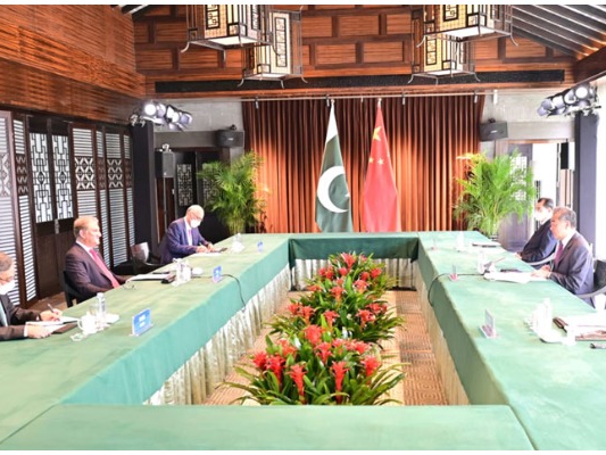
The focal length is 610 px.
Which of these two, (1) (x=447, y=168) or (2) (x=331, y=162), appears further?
(1) (x=447, y=168)

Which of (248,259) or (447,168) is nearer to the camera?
(248,259)

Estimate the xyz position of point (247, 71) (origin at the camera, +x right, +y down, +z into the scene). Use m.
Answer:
(-0.50, -1.42, 5.61)

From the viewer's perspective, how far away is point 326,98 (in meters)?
9.22

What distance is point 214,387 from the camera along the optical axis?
373 centimetres

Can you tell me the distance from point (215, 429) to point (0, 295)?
6.02 ft

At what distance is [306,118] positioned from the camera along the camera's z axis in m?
9.68

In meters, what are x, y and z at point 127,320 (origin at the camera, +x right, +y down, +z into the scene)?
(-0.85, 0.45, 3.03)

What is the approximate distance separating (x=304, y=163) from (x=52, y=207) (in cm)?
411

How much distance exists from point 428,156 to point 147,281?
21.0 feet

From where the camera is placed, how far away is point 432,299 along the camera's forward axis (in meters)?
4.30

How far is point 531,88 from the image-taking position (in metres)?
8.63

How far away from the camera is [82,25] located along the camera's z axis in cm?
740

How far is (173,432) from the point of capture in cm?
173

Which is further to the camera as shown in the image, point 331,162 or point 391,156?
point 391,156

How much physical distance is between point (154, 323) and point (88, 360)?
0.57m

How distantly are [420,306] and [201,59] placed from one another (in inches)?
205

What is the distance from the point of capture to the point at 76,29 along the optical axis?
7.28 metres

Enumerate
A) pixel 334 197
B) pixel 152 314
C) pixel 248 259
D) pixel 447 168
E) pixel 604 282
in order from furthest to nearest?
pixel 447 168 > pixel 334 197 > pixel 248 259 > pixel 604 282 > pixel 152 314

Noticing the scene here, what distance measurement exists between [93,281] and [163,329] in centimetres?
175

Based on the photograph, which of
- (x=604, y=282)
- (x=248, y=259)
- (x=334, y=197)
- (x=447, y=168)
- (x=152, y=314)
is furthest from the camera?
(x=447, y=168)

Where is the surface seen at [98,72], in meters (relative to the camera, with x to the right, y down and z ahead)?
(-2.53, -1.93, 7.76)

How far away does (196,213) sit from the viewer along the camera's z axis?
240 inches
